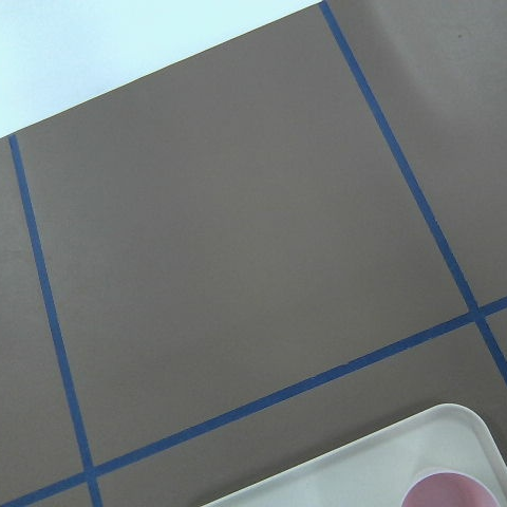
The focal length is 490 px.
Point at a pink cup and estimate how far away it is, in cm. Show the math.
Location: (442, 488)
Edges: (410, 488), (487, 488)
Apparent span = 487 - 410 = 77 px
True span: about 6.5 cm
Distance = focal length * true span / apparent span = 490 * 6.5 / 77 = 41.4 cm
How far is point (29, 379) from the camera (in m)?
0.502
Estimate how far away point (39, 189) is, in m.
0.558
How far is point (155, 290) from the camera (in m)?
0.510
